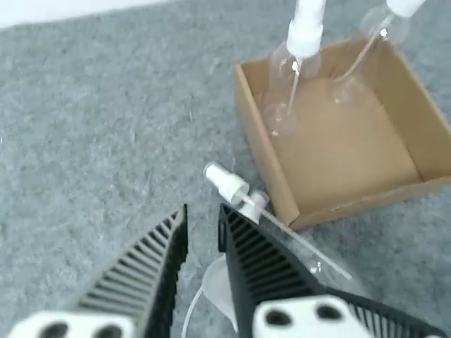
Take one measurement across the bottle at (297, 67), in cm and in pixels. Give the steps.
Physical size ≈ 4.0 cm
Endpoints: (270, 56), (315, 74)
Size in the image = √((315 − 270)² + (74 − 56)²) = 48 px
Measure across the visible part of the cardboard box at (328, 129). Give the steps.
Physical size ≈ 16.1 cm
Endpoints: (252, 151), (431, 100)
Size in the image = √((431 − 252)² + (151 − 100)²) = 186 px
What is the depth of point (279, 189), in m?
0.255
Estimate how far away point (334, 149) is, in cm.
31.6
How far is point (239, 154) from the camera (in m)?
0.308
